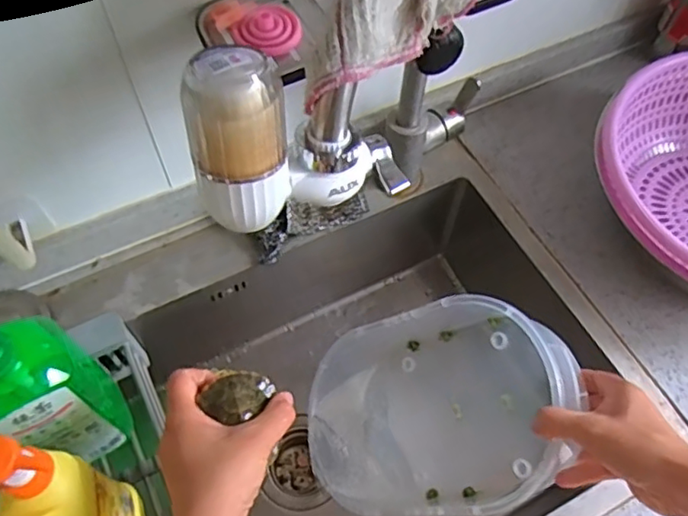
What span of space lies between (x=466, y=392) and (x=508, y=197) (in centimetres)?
23.0

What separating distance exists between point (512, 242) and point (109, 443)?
0.478 m

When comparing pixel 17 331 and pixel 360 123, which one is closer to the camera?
pixel 17 331

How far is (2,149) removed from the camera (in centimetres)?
60.2

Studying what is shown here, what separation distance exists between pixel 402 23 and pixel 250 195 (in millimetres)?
146

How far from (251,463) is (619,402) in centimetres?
28.3

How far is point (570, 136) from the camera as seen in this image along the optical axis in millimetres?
736

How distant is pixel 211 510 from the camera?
1.203 ft

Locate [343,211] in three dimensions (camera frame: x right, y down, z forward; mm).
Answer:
(-1, -53, 677)

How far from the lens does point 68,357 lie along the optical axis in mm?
515

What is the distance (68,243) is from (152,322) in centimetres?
22.9

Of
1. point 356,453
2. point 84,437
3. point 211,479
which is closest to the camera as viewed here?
point 211,479

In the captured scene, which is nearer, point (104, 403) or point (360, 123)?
point (104, 403)

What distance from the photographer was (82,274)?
0.647 meters

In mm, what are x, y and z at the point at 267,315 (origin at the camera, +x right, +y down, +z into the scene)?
(-111, 83, 862)

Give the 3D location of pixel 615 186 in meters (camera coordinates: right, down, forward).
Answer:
(0.269, -0.071, 0.591)

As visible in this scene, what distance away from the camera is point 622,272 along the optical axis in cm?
64.3

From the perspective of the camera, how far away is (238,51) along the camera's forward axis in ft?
1.076

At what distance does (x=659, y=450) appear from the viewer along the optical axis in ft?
1.346

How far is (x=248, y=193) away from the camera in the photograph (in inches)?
13.93

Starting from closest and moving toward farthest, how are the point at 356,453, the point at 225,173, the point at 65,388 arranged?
1. the point at 225,173
2. the point at 65,388
3. the point at 356,453

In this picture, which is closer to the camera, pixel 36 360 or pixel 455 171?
pixel 36 360

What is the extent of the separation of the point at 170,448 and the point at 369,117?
435mm
